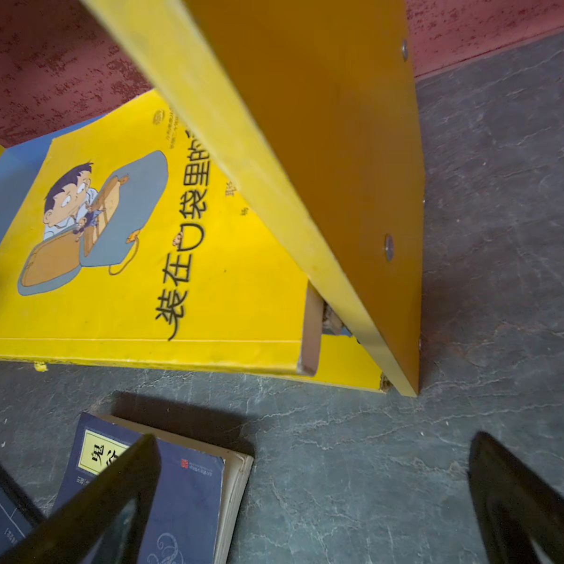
What direction, left or right, puts the gripper in line with the navy book at (180,531)?
Hmm, left.
Checking: how far is the navy book at (180,531) from my camera right now? (in centimetres) Round it.
It's about 23 centimeters away.
